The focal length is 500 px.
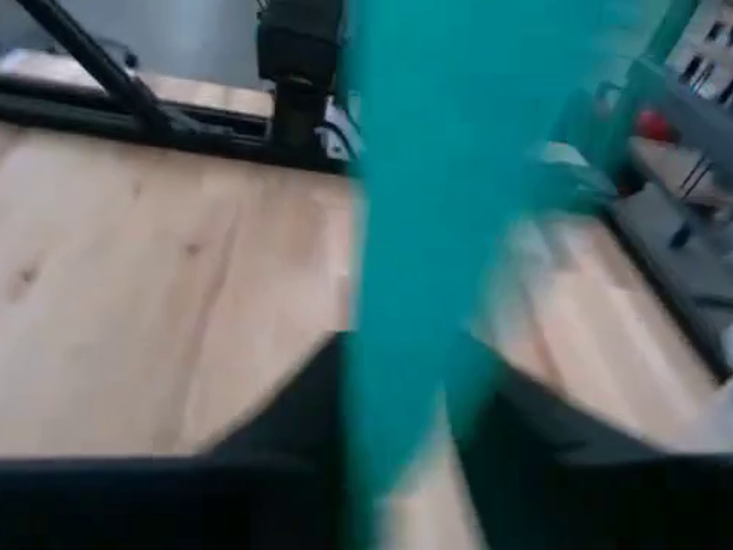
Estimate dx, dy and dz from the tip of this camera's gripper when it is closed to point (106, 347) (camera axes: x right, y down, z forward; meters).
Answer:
(-0.178, 0.030, 0.206)

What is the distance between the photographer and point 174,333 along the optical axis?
337 millimetres

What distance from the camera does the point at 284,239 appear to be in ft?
1.452

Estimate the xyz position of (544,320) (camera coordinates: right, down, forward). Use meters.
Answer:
(0.155, 0.039, 0.436)

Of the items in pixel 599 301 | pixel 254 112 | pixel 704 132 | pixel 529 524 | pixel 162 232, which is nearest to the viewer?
pixel 529 524

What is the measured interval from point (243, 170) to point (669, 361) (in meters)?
0.439

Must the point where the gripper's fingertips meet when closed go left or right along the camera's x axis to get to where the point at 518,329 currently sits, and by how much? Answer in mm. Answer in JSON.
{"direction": "right", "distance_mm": 122}

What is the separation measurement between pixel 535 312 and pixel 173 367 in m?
0.304

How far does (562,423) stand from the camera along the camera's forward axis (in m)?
0.065

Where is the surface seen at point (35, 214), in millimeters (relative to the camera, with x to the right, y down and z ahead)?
(-276, -50, 394)

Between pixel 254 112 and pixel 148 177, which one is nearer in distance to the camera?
pixel 148 177

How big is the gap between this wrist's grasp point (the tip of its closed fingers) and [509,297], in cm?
36.3

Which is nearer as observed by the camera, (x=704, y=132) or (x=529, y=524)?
(x=529, y=524)

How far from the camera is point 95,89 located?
1.726 ft

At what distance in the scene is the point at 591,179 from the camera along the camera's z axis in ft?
2.033

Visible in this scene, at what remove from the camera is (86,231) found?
394 millimetres

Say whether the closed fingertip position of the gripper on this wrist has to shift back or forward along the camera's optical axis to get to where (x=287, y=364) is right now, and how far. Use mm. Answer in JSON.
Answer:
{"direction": "forward", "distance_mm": 229}

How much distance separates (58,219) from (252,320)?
0.637 ft

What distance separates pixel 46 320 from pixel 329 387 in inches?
12.80

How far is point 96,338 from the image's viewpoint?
0.319 metres

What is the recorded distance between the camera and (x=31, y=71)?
22.17 inches

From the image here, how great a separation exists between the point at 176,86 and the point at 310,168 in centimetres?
24.8

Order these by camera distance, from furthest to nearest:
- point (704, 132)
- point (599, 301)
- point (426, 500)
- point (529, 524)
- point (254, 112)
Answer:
point (704, 132) → point (254, 112) → point (599, 301) → point (426, 500) → point (529, 524)

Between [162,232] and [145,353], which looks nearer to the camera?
[145,353]

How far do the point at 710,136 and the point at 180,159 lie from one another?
59.15 inches

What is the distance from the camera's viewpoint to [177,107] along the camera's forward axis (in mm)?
544

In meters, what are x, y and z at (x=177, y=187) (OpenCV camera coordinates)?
(-0.183, -0.085, 0.467)
